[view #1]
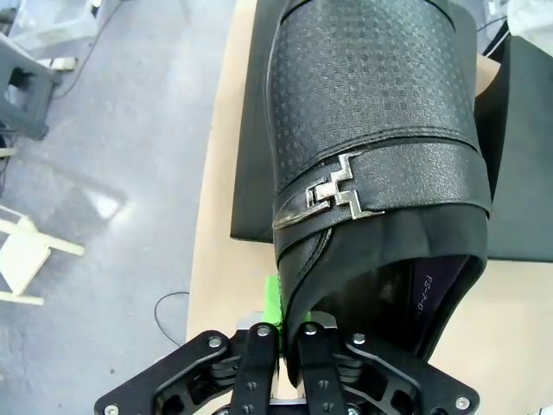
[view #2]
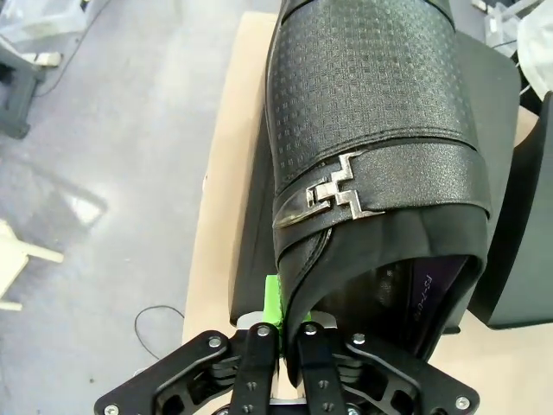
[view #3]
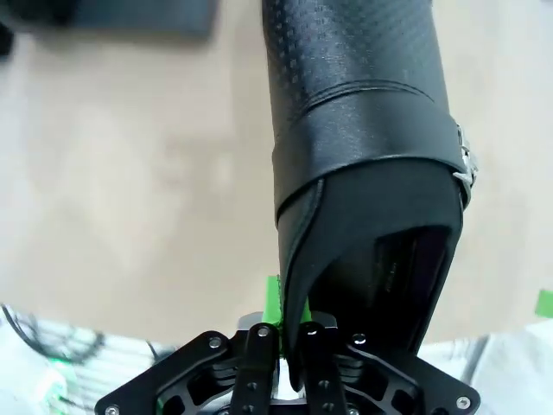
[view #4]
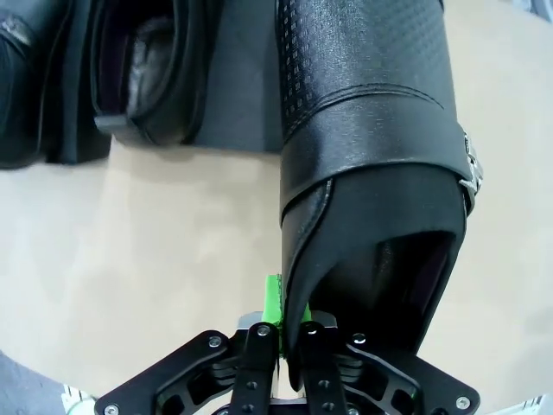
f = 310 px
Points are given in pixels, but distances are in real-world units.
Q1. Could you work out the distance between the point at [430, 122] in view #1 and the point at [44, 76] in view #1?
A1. 158.4 cm

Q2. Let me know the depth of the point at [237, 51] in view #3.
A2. 28.5 cm

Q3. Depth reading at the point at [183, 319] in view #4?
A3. 31.5 cm

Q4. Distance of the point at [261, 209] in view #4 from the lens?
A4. 31.2 cm

